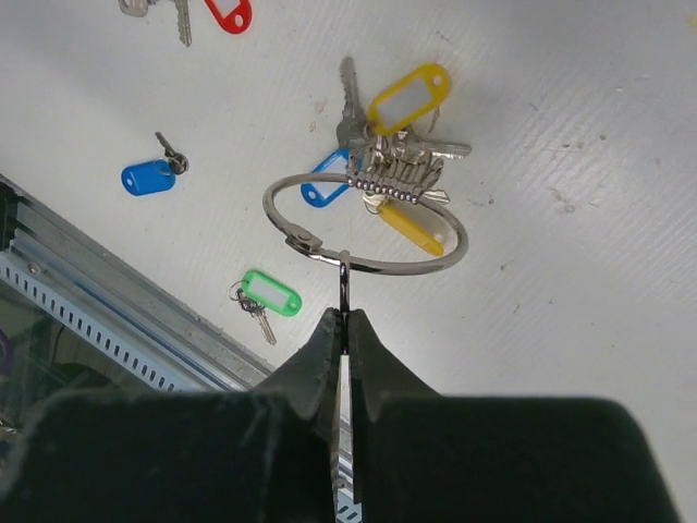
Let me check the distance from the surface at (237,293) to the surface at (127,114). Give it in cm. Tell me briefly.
Measured point to point, the surface at (237,293) and the surface at (127,114) are 14.9 cm apart.

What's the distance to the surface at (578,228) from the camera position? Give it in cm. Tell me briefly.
The surface at (578,228) sits 23.8 cm from the camera.

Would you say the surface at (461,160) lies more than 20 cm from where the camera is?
Yes

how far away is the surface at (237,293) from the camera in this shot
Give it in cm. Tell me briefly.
Seen from the camera, the surface at (237,293) lies at a depth of 33.2 cm.

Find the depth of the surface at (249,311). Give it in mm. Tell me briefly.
The camera sees the surface at (249,311) at a depth of 335 mm.

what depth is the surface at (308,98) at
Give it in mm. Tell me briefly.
In camera coordinates, the surface at (308,98) has a depth of 252 mm.

